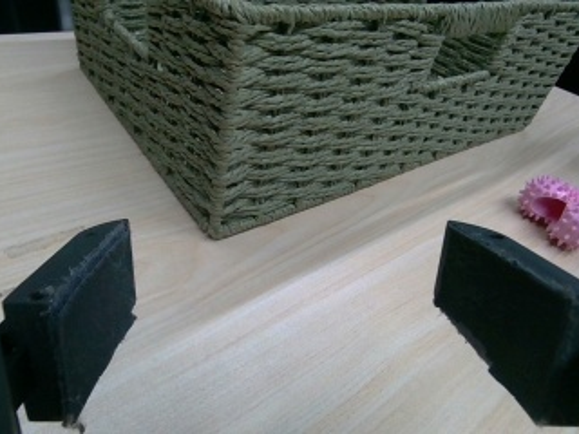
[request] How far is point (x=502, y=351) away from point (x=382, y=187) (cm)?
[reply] 22.0
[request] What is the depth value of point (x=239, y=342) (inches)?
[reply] 7.1
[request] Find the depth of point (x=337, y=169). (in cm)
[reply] 25.7
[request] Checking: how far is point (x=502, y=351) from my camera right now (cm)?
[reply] 8.6
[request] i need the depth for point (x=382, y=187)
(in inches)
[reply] 11.8
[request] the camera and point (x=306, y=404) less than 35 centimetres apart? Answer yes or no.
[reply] Yes
